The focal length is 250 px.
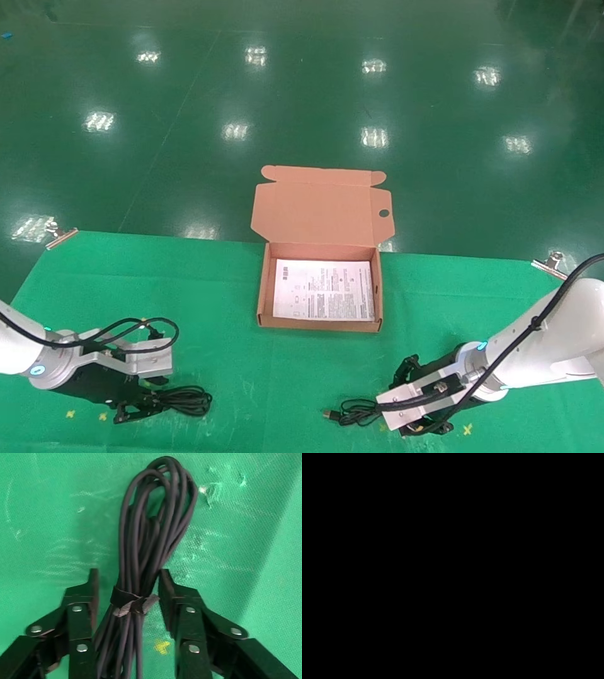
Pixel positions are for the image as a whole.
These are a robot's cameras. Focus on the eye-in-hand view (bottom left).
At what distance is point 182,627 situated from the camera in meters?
0.11

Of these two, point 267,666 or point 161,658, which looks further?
point 161,658

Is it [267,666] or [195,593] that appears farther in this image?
[195,593]

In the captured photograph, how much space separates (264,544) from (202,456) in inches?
3.06

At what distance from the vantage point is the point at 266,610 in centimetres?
20.1

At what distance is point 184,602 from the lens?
13.1 cm

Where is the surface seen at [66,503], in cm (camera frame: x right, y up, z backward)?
(-6.1, 4.5, -17.3)

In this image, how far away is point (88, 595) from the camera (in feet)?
0.43

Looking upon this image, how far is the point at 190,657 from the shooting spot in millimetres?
91

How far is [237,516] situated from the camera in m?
0.19

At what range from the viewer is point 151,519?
172 millimetres

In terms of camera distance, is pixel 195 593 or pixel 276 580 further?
pixel 276 580

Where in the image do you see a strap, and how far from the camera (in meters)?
(134, 602), 0.170 meters

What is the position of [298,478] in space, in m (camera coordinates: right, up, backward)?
(0.101, 0.061, -0.191)

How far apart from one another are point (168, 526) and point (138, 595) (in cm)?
5.1

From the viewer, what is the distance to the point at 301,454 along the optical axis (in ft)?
0.62

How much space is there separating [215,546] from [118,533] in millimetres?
71
